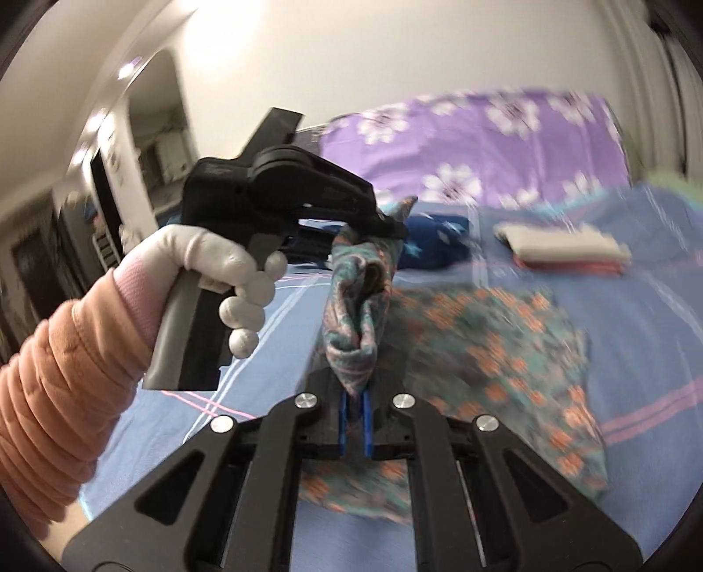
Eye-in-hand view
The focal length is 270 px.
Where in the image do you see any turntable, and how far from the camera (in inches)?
can't see any turntable

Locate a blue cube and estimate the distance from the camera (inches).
can't see any blue cube

